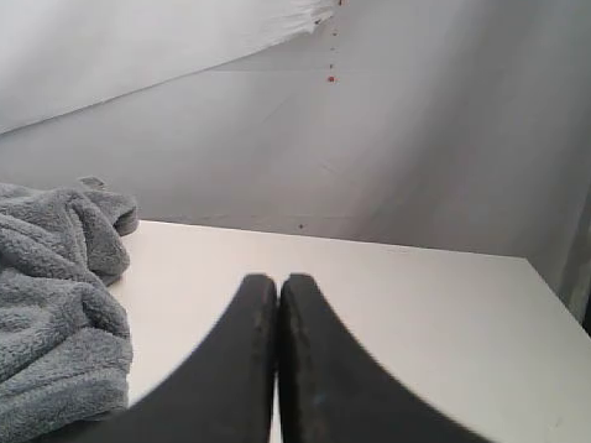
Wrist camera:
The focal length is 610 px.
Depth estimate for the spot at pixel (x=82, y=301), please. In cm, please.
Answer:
38 cm
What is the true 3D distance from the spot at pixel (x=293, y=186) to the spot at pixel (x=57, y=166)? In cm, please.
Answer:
40 cm
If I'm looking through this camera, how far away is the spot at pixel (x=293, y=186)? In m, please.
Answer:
1.05 m
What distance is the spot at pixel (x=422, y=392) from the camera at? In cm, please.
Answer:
49 cm
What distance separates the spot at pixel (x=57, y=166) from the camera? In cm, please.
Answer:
100 cm
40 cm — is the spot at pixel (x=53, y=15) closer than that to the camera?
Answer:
no
